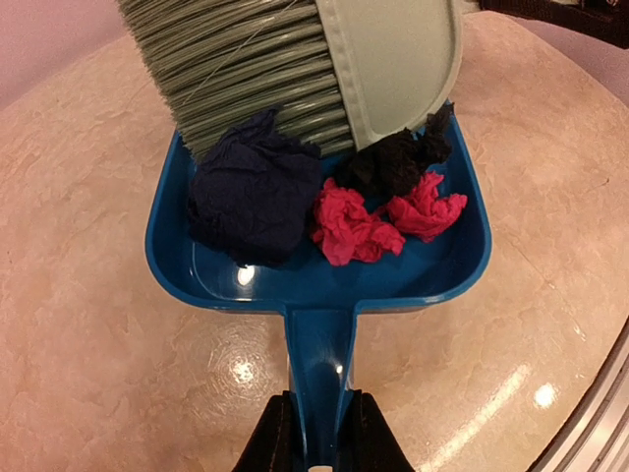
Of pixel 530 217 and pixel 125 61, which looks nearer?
pixel 530 217

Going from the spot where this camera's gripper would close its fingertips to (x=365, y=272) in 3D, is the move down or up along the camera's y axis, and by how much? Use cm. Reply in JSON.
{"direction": "up", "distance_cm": 3.8}

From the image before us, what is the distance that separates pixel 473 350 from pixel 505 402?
4.6 centimetres

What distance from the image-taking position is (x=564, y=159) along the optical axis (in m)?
0.30

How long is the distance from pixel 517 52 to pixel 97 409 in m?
0.64

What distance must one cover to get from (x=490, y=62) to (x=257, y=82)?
1.376ft

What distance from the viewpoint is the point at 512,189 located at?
281mm

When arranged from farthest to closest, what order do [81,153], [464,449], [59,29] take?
[59,29]
[81,153]
[464,449]

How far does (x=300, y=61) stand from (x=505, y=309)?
22.0cm

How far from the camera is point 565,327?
0.22m

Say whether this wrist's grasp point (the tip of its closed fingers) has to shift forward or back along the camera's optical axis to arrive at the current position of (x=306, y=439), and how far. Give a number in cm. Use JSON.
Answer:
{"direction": "back", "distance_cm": 1.8}

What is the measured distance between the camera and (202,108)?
112 millimetres

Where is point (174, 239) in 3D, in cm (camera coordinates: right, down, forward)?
(-4.9, 0.1, 11.5)

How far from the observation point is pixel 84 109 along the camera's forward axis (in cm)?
33.9

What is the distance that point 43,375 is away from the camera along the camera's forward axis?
19.6 centimetres

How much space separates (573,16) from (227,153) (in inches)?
5.82

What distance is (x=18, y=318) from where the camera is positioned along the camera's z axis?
0.22 m

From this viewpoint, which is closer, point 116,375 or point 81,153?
point 116,375

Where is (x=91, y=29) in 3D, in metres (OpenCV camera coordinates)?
(-0.356, -0.329, 0.404)

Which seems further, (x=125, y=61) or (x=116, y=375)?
(x=125, y=61)

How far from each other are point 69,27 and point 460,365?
654mm

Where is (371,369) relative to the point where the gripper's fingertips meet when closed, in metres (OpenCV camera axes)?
(0.034, 0.034, 0.116)

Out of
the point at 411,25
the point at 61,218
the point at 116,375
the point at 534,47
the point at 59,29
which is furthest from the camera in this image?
the point at 534,47

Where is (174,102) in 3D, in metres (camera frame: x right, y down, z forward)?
(-0.050, -0.047, 0.110)

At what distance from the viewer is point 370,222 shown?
117 mm

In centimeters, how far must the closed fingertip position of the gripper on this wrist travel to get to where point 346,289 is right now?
4.3

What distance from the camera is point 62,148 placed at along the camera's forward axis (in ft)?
1.01
